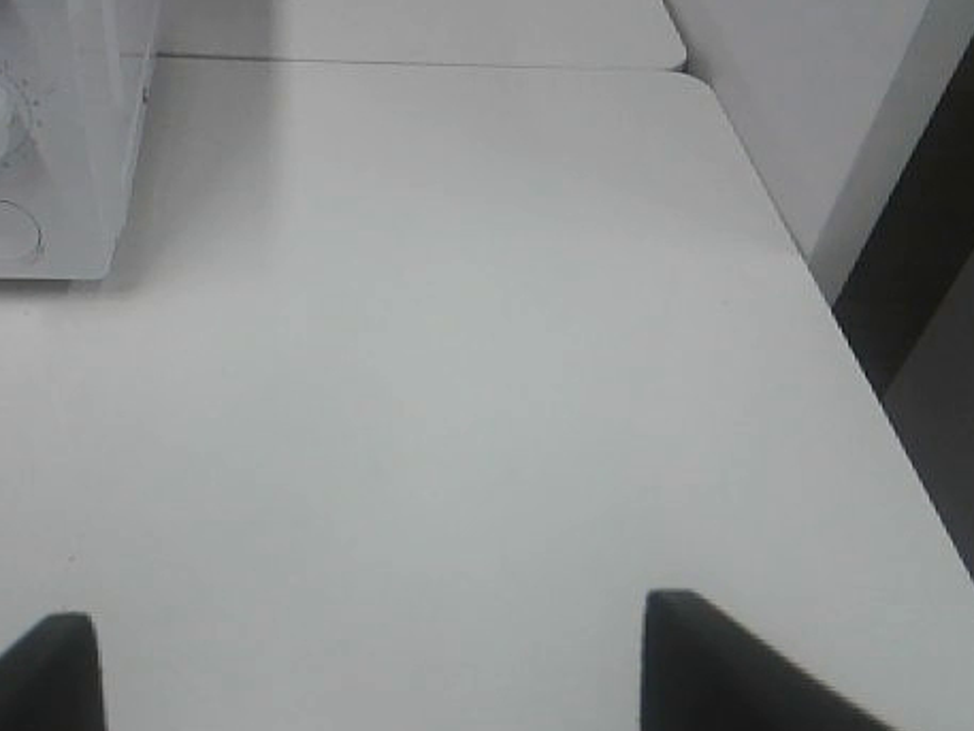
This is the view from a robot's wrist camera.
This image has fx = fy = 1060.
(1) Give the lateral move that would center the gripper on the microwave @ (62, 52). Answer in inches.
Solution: 4.3 to the left
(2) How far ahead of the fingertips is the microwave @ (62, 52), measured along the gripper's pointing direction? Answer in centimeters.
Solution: 34.8
